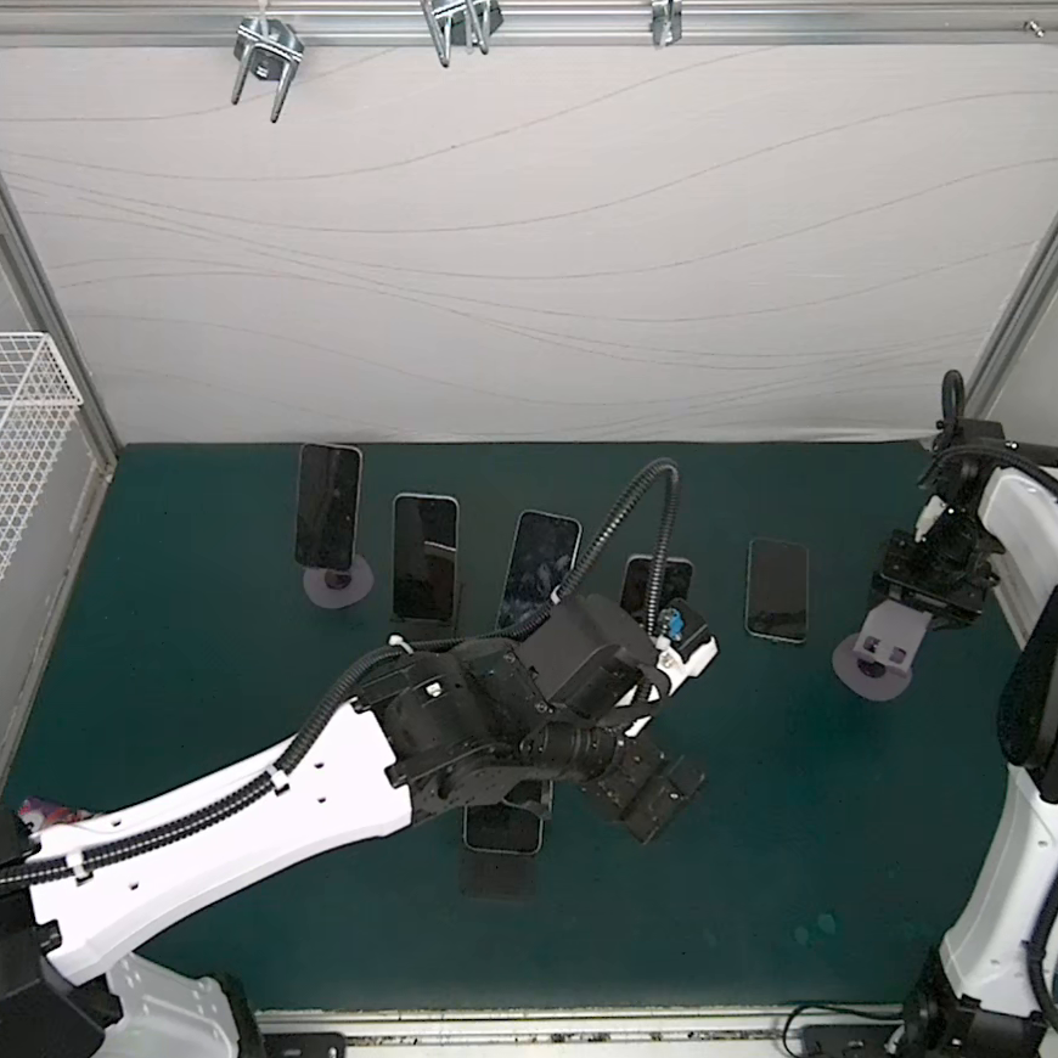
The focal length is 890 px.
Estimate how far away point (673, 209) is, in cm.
99.0
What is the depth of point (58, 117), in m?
0.94
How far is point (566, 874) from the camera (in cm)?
86.9
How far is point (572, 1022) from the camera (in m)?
0.79
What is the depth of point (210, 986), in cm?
64.3
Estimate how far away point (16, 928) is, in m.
0.45
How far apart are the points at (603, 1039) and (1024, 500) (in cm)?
57.5
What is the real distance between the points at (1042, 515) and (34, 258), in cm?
105.4
